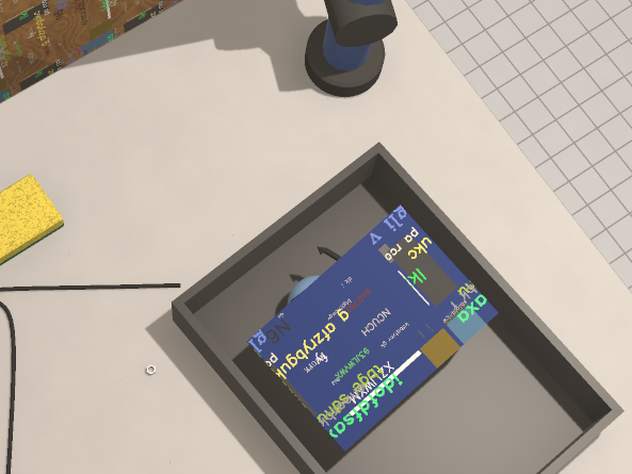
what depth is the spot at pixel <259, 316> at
5.0 feet.
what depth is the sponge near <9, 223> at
4.9 feet.
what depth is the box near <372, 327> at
4.6 feet.
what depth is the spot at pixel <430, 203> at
4.9 feet.
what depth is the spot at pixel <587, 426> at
4.9 feet.
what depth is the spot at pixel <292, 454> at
4.7 feet.
